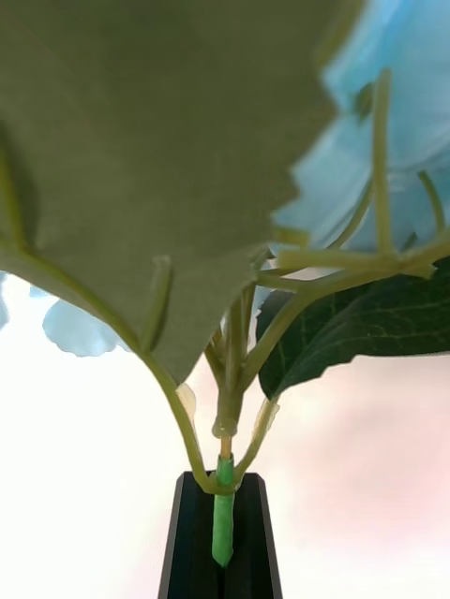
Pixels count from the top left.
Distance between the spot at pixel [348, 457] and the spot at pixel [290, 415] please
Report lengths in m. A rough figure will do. about 0.04 meters
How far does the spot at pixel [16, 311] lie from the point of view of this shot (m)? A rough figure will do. about 0.22 meters
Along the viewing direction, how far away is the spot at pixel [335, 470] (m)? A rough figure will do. about 0.21 meters
